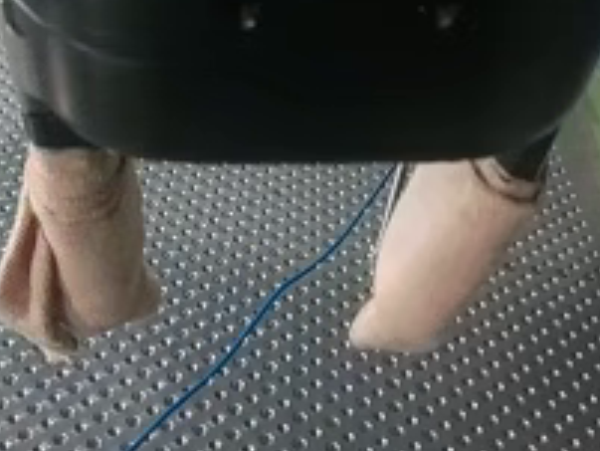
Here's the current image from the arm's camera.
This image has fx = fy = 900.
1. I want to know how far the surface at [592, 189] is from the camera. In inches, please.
about 33 inches
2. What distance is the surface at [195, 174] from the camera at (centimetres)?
about 75 centimetres
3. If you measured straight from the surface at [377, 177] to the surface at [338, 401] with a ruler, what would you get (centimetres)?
about 27 centimetres
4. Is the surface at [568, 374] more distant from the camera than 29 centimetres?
yep
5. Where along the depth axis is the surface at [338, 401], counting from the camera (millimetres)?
about 576 millimetres
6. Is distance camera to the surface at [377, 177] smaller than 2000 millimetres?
yep
